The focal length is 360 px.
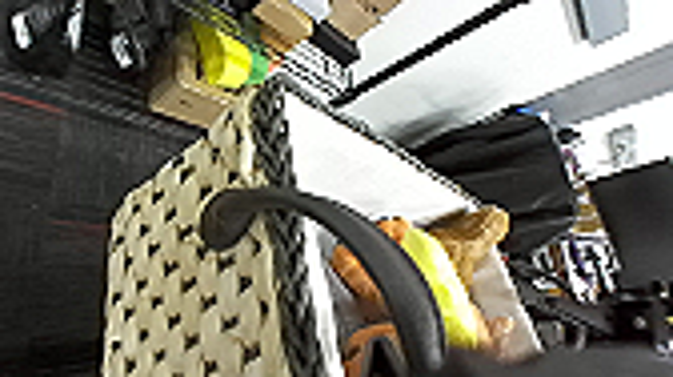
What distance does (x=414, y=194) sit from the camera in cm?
42.1

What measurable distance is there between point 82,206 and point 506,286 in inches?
33.99

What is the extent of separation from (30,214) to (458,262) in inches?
32.40

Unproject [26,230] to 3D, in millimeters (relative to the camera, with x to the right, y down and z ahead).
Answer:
(-610, 64, 712)

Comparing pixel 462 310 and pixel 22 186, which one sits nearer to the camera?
pixel 462 310

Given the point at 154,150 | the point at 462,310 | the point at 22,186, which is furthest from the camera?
the point at 154,150

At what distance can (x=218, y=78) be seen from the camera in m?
0.882

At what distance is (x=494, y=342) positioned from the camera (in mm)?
391

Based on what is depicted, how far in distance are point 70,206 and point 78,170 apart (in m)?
0.091

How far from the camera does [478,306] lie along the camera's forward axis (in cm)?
43.7

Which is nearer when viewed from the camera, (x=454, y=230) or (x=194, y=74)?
(x=454, y=230)

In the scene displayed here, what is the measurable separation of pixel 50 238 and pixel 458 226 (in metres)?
0.797

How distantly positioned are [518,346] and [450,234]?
144mm

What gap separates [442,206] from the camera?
18.16 inches

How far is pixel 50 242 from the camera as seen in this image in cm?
73.6

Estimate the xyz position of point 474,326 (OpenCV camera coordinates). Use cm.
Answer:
(14.6, 13.1, 36.5)

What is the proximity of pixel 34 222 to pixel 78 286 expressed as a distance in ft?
0.514

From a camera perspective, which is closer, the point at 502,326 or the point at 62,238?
the point at 502,326

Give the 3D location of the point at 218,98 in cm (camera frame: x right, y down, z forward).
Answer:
(-30.0, -26.5, 95.0)

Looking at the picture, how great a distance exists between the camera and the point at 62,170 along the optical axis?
79.6 centimetres

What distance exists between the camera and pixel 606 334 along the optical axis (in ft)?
1.273

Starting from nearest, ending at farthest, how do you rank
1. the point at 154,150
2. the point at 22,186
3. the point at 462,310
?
the point at 462,310
the point at 22,186
the point at 154,150

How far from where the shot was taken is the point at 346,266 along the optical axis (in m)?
0.345
